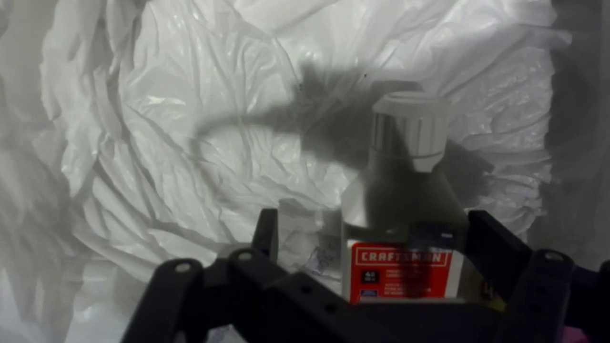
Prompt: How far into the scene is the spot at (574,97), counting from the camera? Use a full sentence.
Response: The range from the camera to the spot at (574,97) is 0.151 meters.

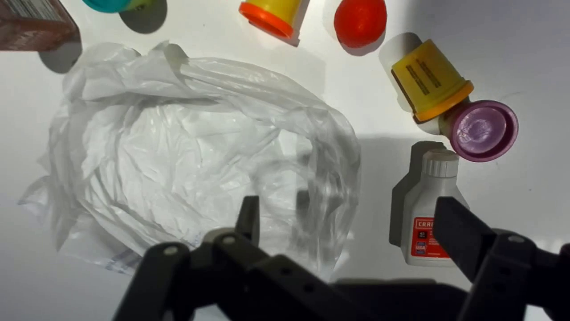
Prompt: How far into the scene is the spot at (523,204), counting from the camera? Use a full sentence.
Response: The range from the camera to the spot at (523,204) is 0.340 meters.

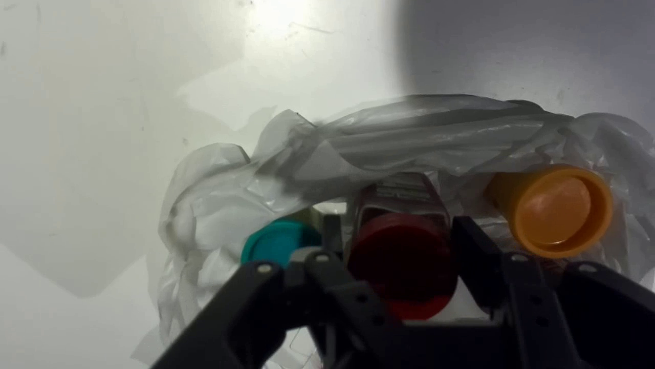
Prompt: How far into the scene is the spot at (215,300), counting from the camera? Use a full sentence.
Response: The range from the camera to the spot at (215,300) is 0.102 meters.

